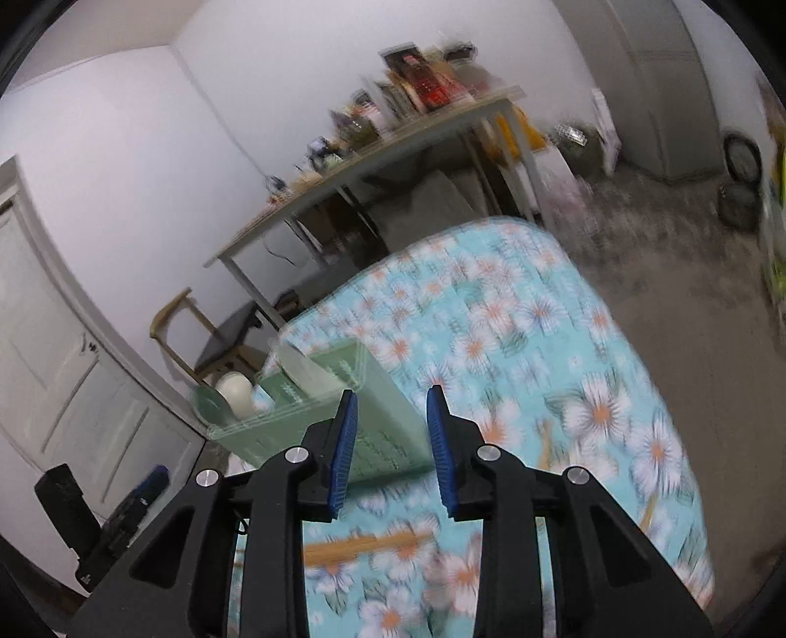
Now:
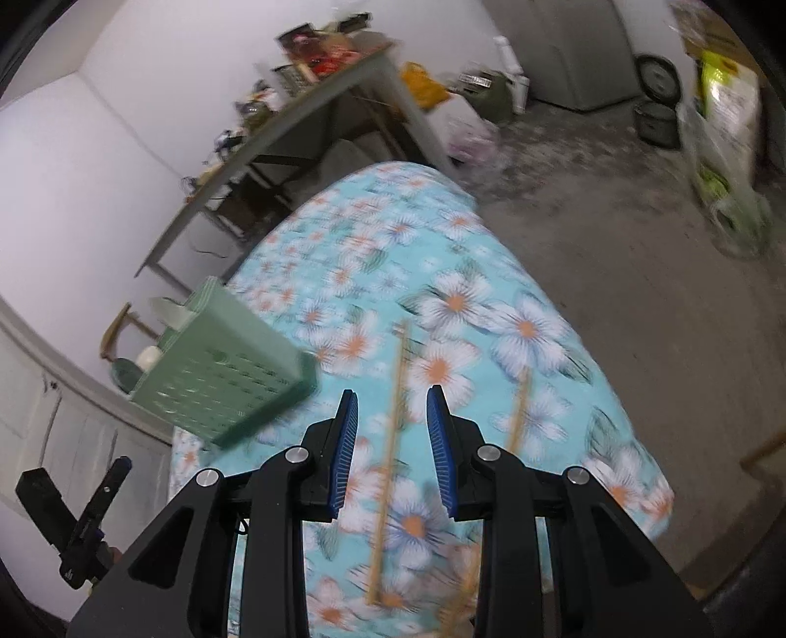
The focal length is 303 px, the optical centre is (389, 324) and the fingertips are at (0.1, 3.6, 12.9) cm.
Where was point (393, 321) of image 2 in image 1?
[537, 418]
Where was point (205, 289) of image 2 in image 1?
[358, 361]
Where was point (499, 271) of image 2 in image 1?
[639, 388]
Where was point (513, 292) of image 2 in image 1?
[650, 413]
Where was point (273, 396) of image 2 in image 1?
[392, 469]
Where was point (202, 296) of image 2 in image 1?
[356, 370]
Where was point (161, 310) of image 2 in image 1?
[287, 360]
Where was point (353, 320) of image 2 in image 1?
[490, 404]
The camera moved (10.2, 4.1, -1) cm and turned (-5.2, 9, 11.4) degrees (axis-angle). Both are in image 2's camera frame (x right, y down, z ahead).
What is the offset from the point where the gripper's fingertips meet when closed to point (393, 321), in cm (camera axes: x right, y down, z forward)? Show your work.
Match in image 1: (537, 418)
Lens distortion: too large to triangulate
Estimated depth ≈ 27.5 cm
Right of the camera = (x - centre x) × depth / focal length = (393 - 389) × 27.5 / 303 = 0.4 cm
Down from the camera = (y - centre y) × depth / focal length = (321 - 324) × 27.5 / 303 = -0.3 cm
Offset = (right, down, depth) - fingertips = (0.4, -0.3, 27.5) - (0.1, 3.6, 12.9) = (0.3, -3.9, 14.6) cm
Between the fingers? no
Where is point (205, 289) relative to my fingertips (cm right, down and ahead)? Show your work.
Match in image 1: (358, 361)
Lens distortion: too large to triangulate
Estimated depth ≈ 23.9 cm
Right of the camera ≈ -16.8 cm
Down from the camera ≈ -3.2 cm
Offset = (right, down, depth) - fingertips = (-16.8, -3.2, 23.9) - (0.1, 3.6, 12.9) = (-16.9, -6.8, 11.0) cm
Between the fingers? no
